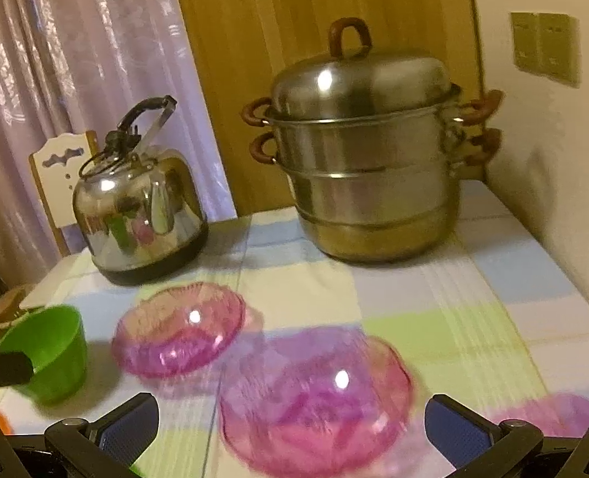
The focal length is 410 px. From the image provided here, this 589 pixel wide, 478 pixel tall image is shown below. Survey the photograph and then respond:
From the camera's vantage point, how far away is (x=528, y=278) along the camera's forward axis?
1.589 feet

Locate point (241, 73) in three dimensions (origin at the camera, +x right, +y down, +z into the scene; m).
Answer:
(-0.092, -0.296, 0.688)

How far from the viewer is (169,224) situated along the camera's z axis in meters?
0.637

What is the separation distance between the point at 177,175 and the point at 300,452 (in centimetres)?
48.0

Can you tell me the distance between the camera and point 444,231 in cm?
56.3

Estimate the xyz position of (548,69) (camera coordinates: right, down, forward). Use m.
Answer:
(0.333, -0.240, 0.441)

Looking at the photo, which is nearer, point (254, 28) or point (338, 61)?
point (338, 61)

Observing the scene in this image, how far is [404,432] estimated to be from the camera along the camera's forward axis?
33.6 cm

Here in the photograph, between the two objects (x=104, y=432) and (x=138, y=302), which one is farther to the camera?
(x=138, y=302)

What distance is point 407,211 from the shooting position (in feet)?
1.717

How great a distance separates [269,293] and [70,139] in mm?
1400

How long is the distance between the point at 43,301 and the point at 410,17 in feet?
5.075

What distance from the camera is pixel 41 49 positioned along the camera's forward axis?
4.498 feet

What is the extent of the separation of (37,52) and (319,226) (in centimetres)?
157.2

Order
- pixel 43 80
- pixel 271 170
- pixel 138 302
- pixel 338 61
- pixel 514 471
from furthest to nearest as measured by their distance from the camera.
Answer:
1. pixel 43 80
2. pixel 271 170
3. pixel 138 302
4. pixel 338 61
5. pixel 514 471

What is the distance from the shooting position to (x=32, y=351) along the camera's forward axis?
491 mm

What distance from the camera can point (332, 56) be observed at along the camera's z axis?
1.638 ft

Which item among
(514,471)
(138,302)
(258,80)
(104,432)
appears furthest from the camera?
(258,80)

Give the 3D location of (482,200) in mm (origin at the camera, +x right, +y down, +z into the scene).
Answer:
(338, -77, 689)

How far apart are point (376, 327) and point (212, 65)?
52.3 cm

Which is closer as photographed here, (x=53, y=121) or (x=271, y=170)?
(x=271, y=170)

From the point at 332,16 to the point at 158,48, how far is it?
3.543 ft

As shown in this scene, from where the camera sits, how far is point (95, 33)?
1377 mm
